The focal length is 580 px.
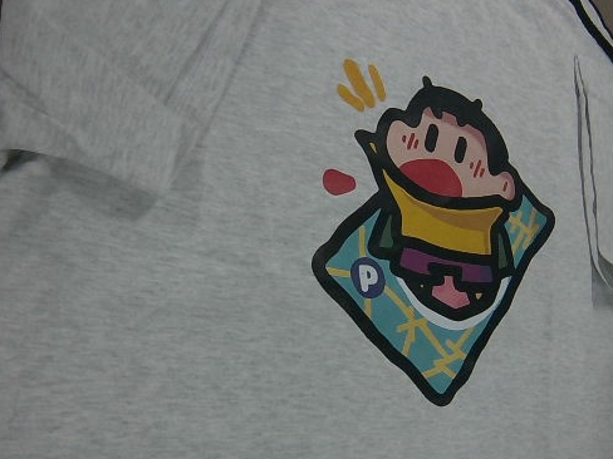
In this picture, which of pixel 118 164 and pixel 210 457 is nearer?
pixel 118 164

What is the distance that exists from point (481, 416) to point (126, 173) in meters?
0.288

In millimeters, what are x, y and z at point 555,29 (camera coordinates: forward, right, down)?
(479, 206, -166)

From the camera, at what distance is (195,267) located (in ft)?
0.989

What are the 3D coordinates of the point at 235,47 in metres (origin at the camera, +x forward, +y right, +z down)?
(0.319, -0.038, -0.098)

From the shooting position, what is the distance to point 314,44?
34.8 cm

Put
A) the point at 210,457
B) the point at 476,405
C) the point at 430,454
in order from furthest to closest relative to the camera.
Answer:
the point at 476,405, the point at 430,454, the point at 210,457

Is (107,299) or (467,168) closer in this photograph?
(107,299)

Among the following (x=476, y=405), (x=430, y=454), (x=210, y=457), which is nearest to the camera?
(x=210, y=457)

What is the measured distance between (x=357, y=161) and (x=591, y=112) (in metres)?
0.255

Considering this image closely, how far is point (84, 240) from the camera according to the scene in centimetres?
27.2

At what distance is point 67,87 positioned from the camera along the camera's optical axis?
269mm

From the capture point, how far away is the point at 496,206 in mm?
429

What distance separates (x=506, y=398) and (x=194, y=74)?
304 mm

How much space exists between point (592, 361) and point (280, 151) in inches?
12.55

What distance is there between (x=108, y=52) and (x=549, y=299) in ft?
1.154

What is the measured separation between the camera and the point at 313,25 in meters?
0.350

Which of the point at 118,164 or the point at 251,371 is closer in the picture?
the point at 118,164

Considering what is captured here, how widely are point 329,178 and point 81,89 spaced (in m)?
0.141

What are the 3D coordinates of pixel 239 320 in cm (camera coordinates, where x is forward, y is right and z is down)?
(31.4, -3.6, 4.9)

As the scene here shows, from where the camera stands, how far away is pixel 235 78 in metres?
0.319

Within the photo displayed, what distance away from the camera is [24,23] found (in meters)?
0.263

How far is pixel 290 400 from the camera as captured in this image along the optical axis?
328 millimetres
